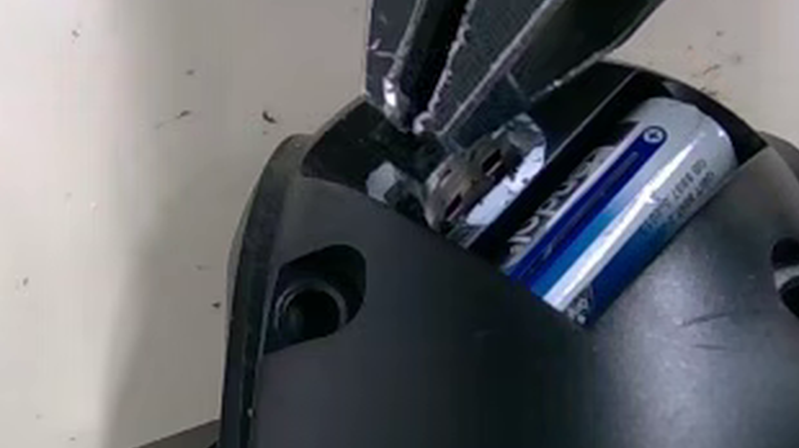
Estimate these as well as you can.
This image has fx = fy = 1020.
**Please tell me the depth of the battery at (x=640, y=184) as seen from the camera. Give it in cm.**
Around 8.8 centimetres

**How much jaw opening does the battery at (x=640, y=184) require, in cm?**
Around 1.0 centimetres

